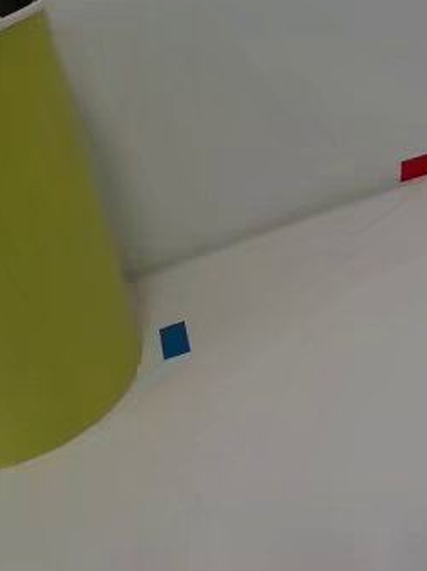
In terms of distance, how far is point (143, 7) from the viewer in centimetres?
44.6

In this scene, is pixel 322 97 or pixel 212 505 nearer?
pixel 212 505

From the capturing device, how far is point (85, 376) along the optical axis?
0.395 m

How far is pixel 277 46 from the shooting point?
479mm

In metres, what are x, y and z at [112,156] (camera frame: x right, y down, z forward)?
(-0.076, -0.097, 0.497)

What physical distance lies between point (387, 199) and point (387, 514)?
1.005 feet

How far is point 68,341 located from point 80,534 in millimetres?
103

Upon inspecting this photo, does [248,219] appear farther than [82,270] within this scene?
Yes

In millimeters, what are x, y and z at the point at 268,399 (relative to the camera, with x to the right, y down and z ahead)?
(32, 65, 384)

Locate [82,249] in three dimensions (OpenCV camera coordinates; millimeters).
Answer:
(-74, -20, 375)

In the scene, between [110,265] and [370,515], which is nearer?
[370,515]

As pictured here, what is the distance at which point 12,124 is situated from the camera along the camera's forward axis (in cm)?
31.5

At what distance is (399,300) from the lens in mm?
427

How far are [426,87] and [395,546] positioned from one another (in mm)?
367

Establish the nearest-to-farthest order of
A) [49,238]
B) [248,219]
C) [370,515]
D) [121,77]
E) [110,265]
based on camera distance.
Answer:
[370,515], [49,238], [110,265], [121,77], [248,219]

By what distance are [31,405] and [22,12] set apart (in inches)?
8.27

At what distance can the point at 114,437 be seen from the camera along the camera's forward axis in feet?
1.287

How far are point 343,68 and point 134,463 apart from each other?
325 millimetres

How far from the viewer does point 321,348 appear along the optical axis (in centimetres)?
40.9

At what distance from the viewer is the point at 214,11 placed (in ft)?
1.501

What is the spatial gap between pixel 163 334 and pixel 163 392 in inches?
2.40

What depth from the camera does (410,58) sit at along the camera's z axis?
0.505 metres

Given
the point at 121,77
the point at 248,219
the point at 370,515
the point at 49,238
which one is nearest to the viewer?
the point at 370,515
